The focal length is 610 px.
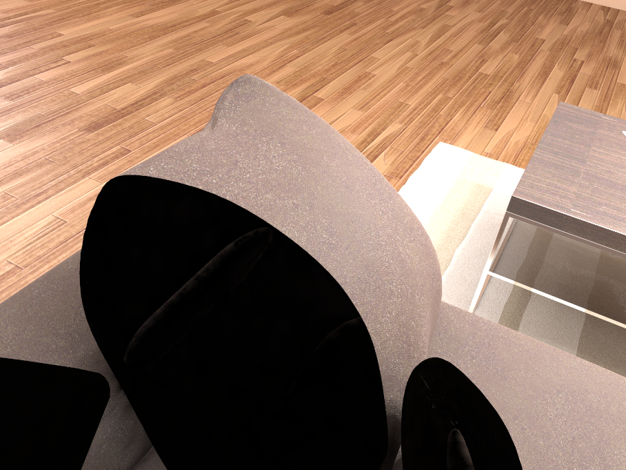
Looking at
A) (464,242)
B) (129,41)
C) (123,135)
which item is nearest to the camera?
(464,242)

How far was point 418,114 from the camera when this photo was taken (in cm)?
352

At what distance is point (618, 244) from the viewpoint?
5.64ft

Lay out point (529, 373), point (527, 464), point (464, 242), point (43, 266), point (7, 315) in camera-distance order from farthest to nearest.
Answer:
point (464, 242) > point (43, 266) > point (529, 373) > point (527, 464) > point (7, 315)

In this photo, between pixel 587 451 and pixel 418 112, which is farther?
pixel 418 112

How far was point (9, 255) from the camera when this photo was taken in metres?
2.15

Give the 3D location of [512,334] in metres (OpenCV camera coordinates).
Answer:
(0.43, 0.22, 1.33)

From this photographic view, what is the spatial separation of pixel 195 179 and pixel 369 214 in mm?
299

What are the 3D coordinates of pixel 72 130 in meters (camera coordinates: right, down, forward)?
(-1.15, -0.50, 2.91)

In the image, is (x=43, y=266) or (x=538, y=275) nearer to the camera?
(x=538, y=275)

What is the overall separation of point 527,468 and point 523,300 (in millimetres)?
1333

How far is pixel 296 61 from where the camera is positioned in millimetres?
3961

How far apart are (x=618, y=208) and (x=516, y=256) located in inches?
14.1

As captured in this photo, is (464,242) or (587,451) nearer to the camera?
(587,451)

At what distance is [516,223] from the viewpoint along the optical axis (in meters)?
2.22

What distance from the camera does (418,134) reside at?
3315mm

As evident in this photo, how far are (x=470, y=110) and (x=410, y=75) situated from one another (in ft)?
1.79

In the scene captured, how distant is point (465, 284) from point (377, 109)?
1516 millimetres

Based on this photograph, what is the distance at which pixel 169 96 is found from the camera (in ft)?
10.9

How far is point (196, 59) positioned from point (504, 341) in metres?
3.03

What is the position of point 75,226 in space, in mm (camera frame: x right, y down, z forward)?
(-909, -32, 2324)

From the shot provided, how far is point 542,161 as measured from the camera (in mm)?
1994

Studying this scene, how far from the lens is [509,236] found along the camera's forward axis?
214 cm
